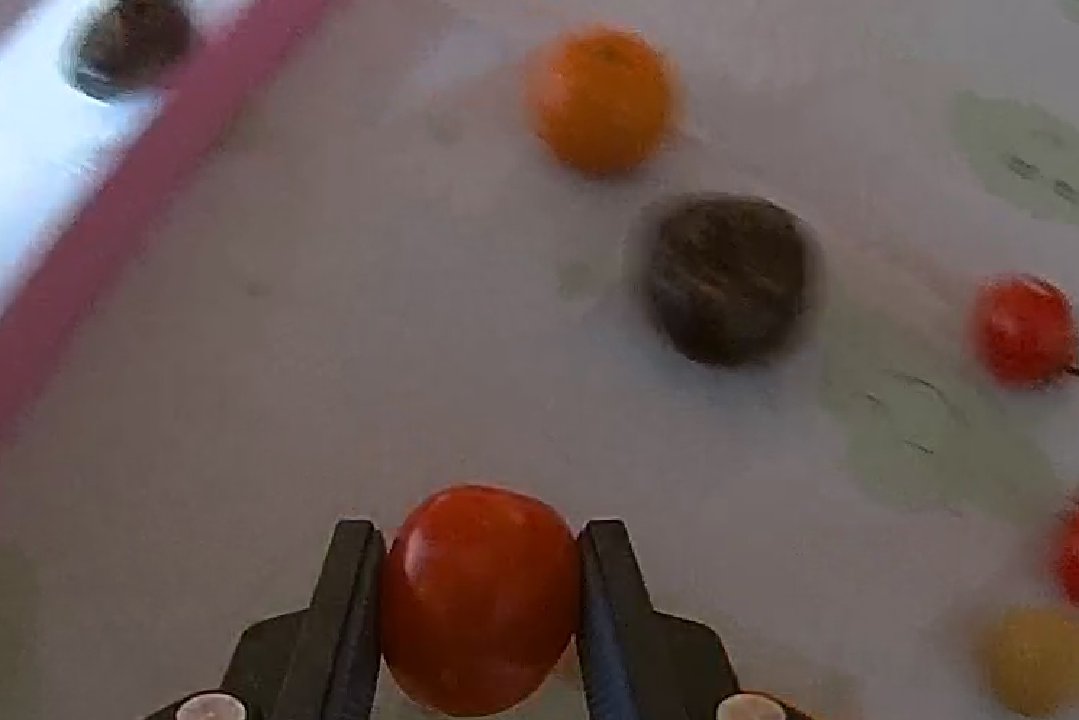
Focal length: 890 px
(1) Suppose a sheet of paper hides the photo's right half. Would most of the dark brown fruit at x=725, y=273 be hidden?
Solution: yes
(2) If a detector's box for the dark brown fruit at x=725, y=273 landed squarely on the red tomato at x=483, y=562, is the box displaced to the left or right of where it belongs?
Solution: left
(3) With y measured upward from the image's bottom edge, is the y of the red tomato at x=483, y=562 greater than the y of the dark brown fruit at x=725, y=273?
Solution: no
(4) If a radar at the camera scanned the scene, which of the dark brown fruit at x=725, y=273 or the red tomato at x=483, y=562 would give the longer echo delay?
Solution: the dark brown fruit
(5) Would the red tomato at x=483, y=562 need a longer hook than the dark brown fruit at x=725, y=273 to pull it in to the camera?
Solution: no
